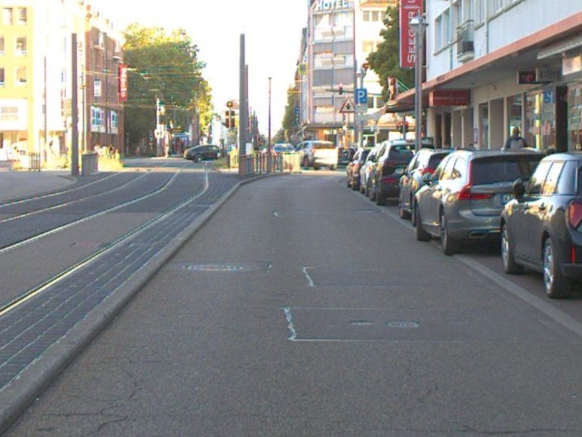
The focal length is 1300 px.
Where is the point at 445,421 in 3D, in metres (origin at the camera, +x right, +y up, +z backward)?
(0.89, -1.11, -7.52)

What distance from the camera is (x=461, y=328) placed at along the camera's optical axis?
1114 centimetres

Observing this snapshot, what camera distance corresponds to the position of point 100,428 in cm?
721

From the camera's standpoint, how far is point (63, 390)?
825cm

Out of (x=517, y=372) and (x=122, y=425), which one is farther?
(x=517, y=372)

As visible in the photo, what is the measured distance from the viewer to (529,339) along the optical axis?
10.6 m

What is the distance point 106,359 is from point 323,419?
8.10 ft

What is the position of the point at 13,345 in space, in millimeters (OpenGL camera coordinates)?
(-2030, -883, -9590)

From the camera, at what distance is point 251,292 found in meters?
13.8

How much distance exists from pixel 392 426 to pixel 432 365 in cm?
198

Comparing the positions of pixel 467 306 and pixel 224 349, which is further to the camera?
pixel 467 306

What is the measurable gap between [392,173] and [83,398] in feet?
83.8

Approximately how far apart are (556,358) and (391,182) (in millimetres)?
23521

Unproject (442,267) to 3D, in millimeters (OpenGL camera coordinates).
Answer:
(1974, -598, -16921)

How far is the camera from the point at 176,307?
12488 mm

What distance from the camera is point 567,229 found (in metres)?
12.9

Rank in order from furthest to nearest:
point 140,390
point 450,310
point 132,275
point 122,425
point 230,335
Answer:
point 132,275 > point 450,310 > point 230,335 > point 140,390 > point 122,425

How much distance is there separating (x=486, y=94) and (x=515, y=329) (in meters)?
32.4

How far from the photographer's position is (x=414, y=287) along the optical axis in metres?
14.4

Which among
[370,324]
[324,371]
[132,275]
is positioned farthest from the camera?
[132,275]

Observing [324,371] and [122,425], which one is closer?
[122,425]

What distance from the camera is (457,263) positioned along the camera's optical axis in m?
17.6

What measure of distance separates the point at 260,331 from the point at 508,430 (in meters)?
3.95
